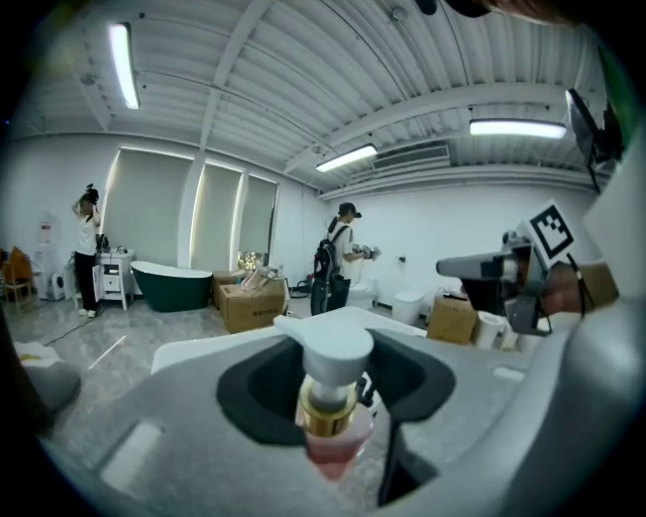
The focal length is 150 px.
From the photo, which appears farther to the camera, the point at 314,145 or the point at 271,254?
the point at 271,254

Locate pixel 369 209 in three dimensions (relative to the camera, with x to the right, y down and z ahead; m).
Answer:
(1.028, -1.141, 3.708)

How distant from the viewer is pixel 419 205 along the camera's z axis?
2.922 metres

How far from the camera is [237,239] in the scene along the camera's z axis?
2.842m

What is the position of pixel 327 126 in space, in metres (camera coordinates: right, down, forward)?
(-0.029, -2.116, 2.091)

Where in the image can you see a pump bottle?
(332,410)

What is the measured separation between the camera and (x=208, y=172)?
2.279 metres

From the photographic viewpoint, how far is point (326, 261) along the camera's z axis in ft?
5.214

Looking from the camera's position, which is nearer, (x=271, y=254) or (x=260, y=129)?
(x=260, y=129)

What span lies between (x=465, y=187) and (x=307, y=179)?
3.617 m

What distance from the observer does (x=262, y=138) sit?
2342mm

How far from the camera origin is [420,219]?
9.551 feet

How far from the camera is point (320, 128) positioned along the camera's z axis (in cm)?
214.7

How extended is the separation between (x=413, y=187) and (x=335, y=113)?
2.158 m

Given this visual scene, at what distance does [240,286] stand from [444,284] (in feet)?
11.672

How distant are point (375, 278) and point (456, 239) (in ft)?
6.342

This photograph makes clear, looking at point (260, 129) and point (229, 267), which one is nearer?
point (260, 129)

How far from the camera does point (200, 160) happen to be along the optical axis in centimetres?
208.6
